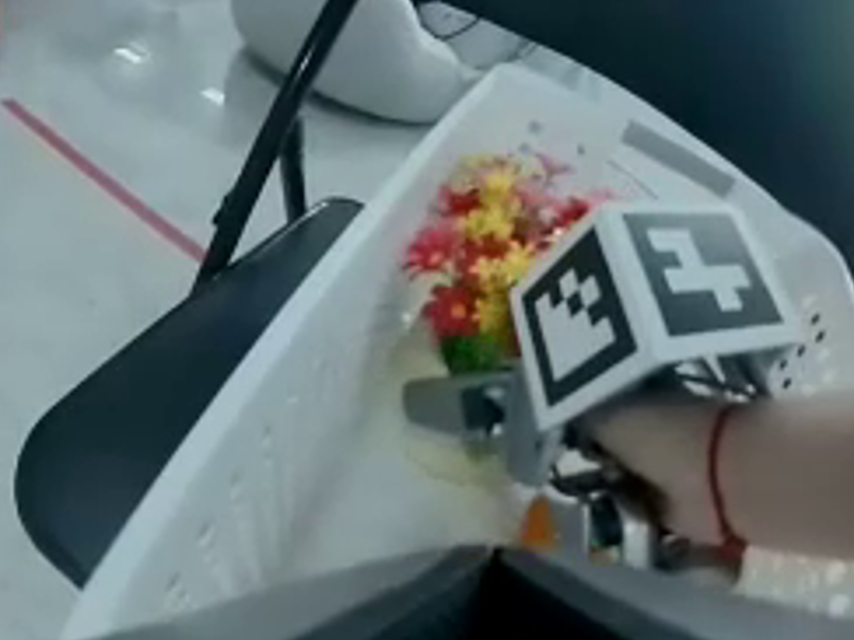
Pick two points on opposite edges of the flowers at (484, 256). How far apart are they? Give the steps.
Real span ≈ 10.9 cm
Endpoints: (438, 351), (529, 166)
Span in pixels = sqrt((529 - 438)^2 + (351 - 166)^2) = 206 px
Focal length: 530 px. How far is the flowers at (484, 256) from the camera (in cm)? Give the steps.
Depth = focal length * real span / span in pixels = 530 * 10.9 / 206 = 28.0 cm
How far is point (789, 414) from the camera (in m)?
0.17
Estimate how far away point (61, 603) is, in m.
0.47
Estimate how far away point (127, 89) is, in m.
1.07
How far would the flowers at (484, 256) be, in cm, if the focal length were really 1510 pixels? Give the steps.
Depth = focal length * real span / span in pixels = 1510 * 10.9 / 206 = 79.9 cm
